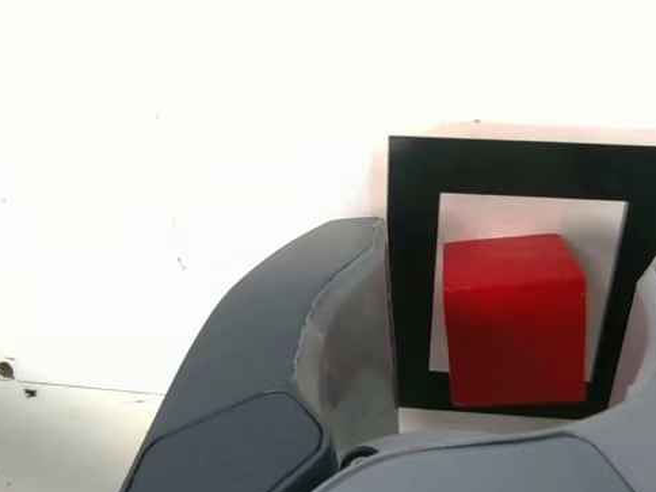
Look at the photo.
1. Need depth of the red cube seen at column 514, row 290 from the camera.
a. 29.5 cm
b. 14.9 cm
b. 14.9 cm
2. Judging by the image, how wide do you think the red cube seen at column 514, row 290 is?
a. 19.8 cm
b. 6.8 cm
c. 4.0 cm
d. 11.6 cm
c. 4.0 cm
